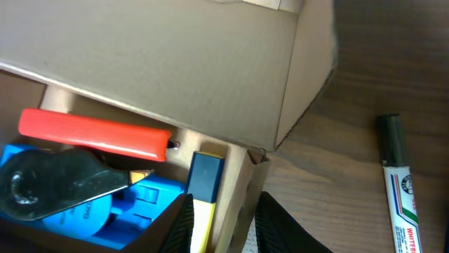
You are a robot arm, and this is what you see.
how long the black cap at <390, 130> in real life

3.8 centimetres.

So how far away from us is the black cap at <390, 130> in this picture?

16.4 centimetres.

